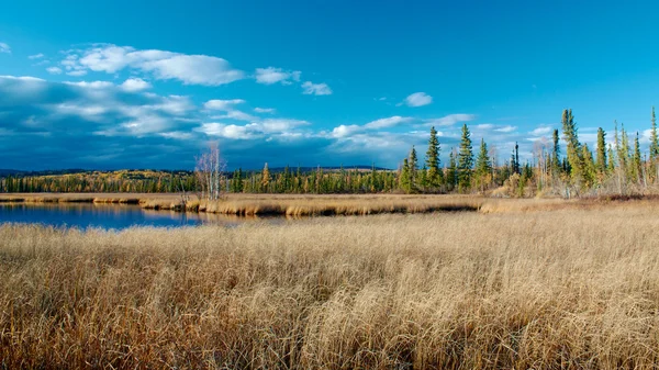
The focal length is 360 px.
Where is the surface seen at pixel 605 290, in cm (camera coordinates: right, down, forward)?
(376, 143, 492)

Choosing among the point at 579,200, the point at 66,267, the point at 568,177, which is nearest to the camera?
the point at 66,267

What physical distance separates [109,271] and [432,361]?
4.63m

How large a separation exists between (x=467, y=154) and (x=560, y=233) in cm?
5239

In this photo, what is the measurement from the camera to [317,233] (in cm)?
1034

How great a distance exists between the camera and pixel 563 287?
492 centimetres

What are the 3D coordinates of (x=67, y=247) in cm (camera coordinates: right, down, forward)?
(-532, 127, 734)

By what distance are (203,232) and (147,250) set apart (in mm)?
3510

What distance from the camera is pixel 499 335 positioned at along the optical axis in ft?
12.4

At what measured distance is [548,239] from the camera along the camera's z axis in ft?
30.5

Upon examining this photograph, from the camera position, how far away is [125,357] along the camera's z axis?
10.7 ft

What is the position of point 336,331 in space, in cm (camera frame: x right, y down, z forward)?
(7, 135, 334)

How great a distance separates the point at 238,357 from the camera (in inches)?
123

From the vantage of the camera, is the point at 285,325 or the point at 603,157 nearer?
the point at 285,325

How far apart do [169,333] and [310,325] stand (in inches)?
53.4

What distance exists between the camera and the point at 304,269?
19.6 feet

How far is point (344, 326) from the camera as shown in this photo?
344cm

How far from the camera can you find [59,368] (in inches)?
119

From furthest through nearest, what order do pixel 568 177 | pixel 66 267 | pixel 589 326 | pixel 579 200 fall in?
pixel 568 177, pixel 579 200, pixel 66 267, pixel 589 326

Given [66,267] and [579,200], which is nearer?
[66,267]

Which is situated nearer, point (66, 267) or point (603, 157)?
point (66, 267)

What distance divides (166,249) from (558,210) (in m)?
21.3

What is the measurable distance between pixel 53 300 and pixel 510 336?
5.37 meters
